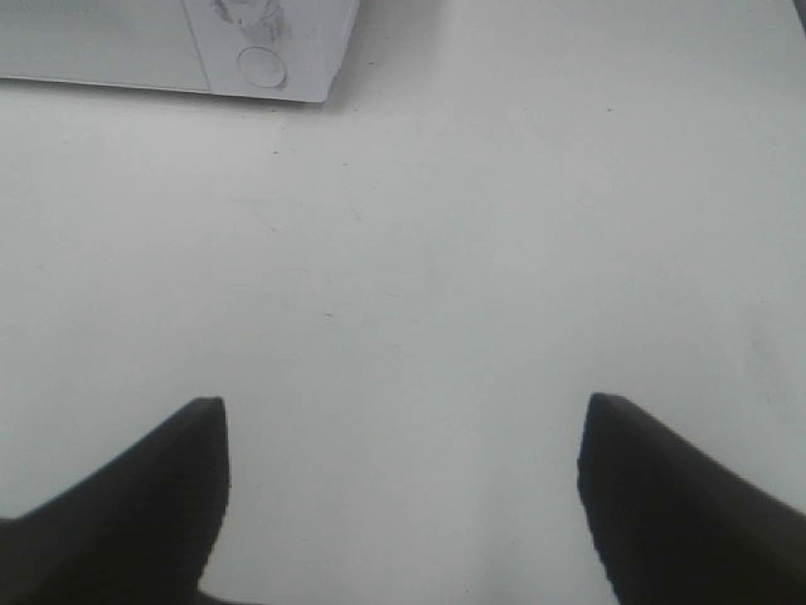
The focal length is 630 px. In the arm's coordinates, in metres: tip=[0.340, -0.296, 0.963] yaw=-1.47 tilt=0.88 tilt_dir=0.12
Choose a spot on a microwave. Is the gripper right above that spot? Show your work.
Microwave: at (265, 49)
Spot straight below the gripper: (400, 563)
Error right in the image ≈ -0.097 m
Error up in the image ≈ 0.333 m
Image right, in the arm's axes = (cos(yaw), sin(yaw)) = (cos(-1.47), sin(-1.47)) = (0.101, -0.995)
Image up, in the arm's axes = (-sin(yaw), cos(yaw)) = (0.995, 0.101)
Move = error right × image right + error up × image up = -0.097 × (0.101, -0.995) + 0.333 × (0.995, 0.101) = (0.322, 0.130) m
Target = tip + move = (0.340, -0.296) + (0.322, 0.130) = (0.662, -0.166) m
Length of the move = √(0.322² + 0.130²) = 0.347 m
Lined up (within 0.02 m)? 0.347 ≥ 0.02, so no
